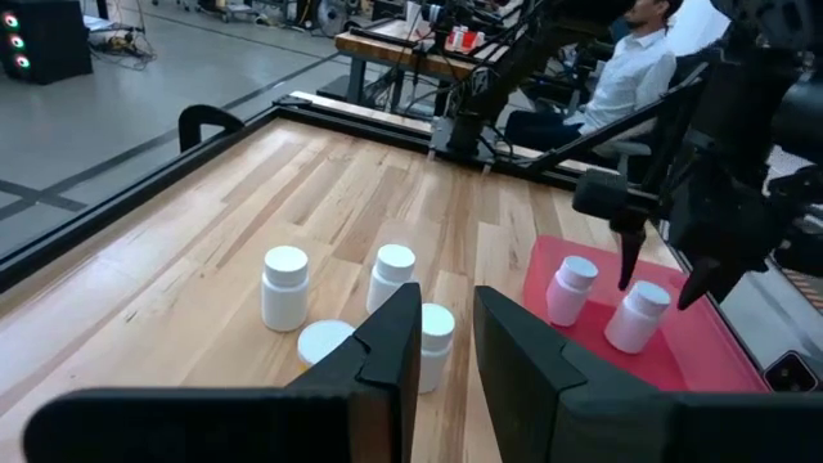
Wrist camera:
> Quick check: is the carried bottle at (284, 284) narrow enough for fingers that open to 3 inches? Format: JSON
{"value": true}
> In comparison with the white bottle at (635, 319), is the carried bottle at (284, 284) positioned left or right in the photo? Format: JSON
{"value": "left"}
